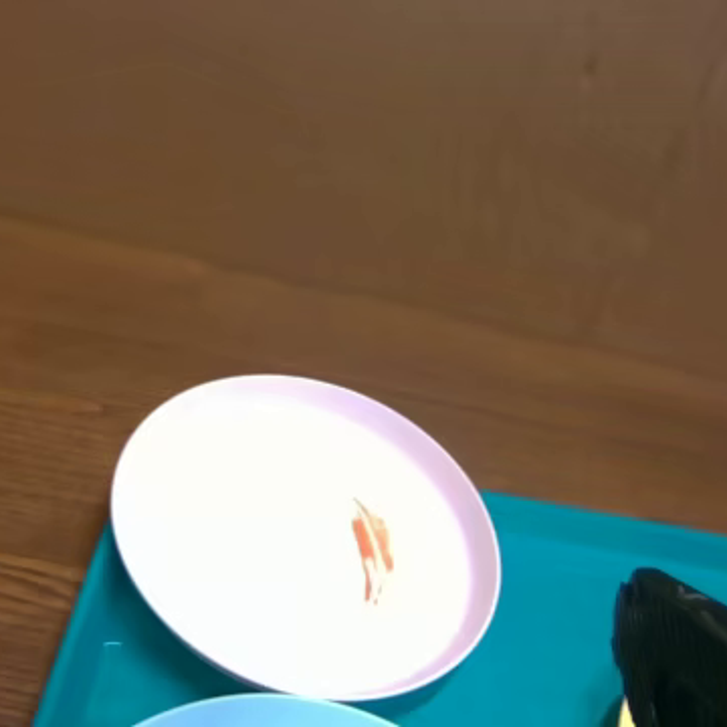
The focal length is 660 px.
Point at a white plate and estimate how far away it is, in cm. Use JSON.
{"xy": [259, 461], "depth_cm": 35.0}
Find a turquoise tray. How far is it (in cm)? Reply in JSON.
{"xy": [536, 677], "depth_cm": 29.1}
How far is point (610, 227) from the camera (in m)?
0.59
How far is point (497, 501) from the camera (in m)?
0.37
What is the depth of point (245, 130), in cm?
55.4
